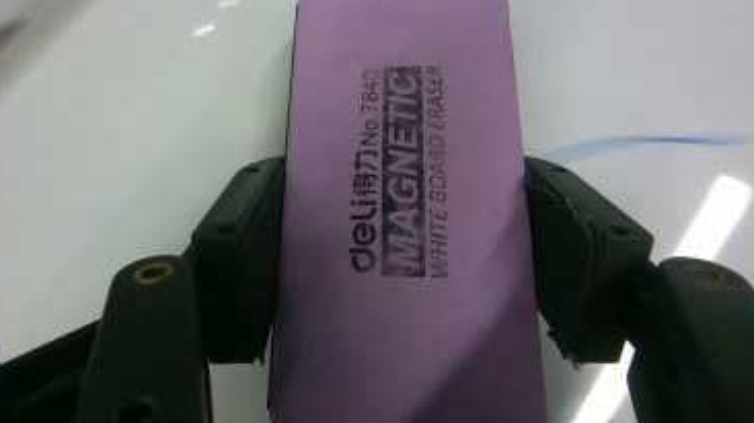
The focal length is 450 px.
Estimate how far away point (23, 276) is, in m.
0.128
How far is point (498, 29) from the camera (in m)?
0.092
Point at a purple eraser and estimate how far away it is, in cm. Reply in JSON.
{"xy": [407, 337], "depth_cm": 7.6}
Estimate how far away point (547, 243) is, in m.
0.077
